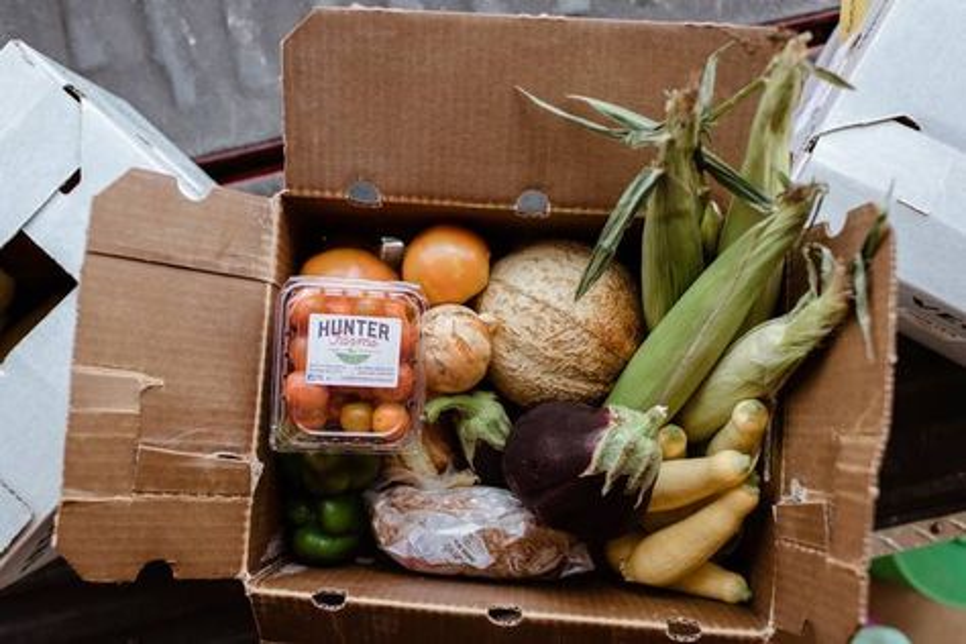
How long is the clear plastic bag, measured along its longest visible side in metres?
Maybe 0.19 m.

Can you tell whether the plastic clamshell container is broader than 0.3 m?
Nope

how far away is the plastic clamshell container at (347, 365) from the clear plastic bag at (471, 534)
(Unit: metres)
Somewhere around 0.18 m.

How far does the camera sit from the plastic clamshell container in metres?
About 1.26 m.

